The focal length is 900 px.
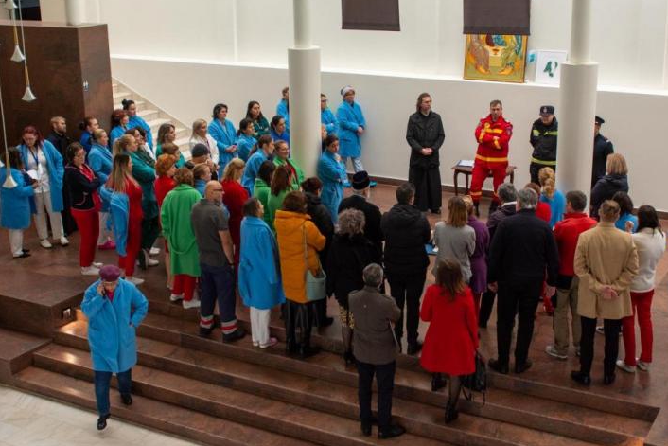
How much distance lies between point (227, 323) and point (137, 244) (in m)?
1.69

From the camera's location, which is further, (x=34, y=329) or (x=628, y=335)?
(x=34, y=329)

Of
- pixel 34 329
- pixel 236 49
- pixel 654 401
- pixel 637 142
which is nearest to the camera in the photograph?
pixel 654 401

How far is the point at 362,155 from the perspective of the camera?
48.2 ft

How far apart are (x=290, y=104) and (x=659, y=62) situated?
529 centimetres

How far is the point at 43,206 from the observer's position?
11499mm

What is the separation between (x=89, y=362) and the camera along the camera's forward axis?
937 centimetres

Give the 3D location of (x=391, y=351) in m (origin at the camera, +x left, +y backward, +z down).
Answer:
(-0.46, -7.23, 1.03)

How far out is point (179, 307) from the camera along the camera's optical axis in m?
9.65

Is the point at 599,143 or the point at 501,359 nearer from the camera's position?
the point at 501,359

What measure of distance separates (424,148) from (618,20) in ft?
10.7

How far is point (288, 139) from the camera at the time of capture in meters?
12.4

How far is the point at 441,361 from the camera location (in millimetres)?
7273

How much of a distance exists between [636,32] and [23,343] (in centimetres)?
882

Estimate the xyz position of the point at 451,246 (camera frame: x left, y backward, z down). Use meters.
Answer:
(-1.01, -7.75, 0.20)

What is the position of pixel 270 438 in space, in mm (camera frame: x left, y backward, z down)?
(563, -8004, 1903)

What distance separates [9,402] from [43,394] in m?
0.33

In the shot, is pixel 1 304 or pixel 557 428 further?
pixel 1 304

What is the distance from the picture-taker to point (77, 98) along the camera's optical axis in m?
12.7

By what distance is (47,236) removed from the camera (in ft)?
38.8

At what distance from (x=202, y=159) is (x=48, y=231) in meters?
3.47

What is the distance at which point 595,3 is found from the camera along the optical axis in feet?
41.0

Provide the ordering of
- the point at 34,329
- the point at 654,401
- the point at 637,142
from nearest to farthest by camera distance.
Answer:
the point at 654,401
the point at 34,329
the point at 637,142
